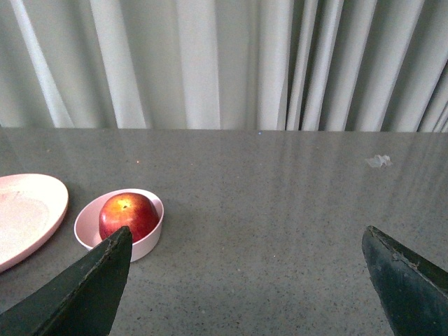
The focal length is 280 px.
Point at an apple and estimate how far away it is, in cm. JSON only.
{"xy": [127, 209], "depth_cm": 36.1}
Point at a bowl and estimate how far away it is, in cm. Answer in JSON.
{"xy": [87, 220], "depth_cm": 40.2}
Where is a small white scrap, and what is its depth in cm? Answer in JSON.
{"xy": [379, 161], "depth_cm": 59.5}
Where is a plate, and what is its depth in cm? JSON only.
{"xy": [33, 199], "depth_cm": 48.8}
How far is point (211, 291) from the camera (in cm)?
33.8
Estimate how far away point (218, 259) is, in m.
0.38
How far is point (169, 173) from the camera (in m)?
0.56
